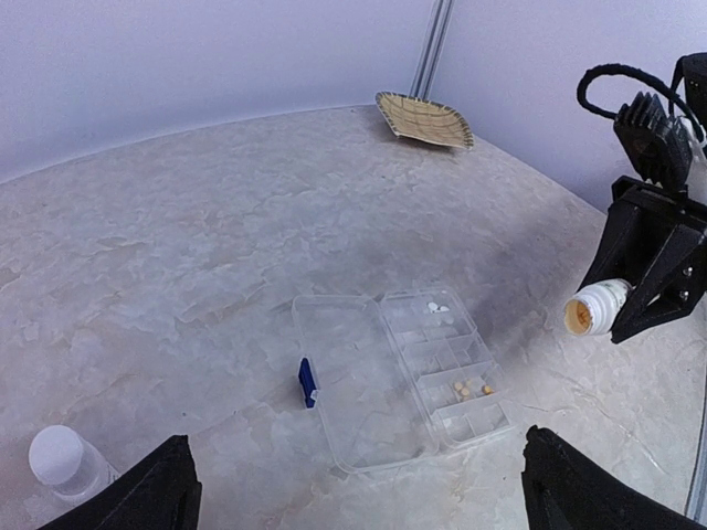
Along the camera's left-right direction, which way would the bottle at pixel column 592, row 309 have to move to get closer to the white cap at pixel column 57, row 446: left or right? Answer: left
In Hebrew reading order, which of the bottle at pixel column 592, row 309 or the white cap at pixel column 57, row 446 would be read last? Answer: the white cap
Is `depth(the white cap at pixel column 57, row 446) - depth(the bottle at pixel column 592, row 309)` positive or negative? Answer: negative
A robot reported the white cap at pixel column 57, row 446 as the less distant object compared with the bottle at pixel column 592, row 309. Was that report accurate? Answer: yes
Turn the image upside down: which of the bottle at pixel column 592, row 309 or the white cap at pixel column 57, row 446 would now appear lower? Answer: the bottle
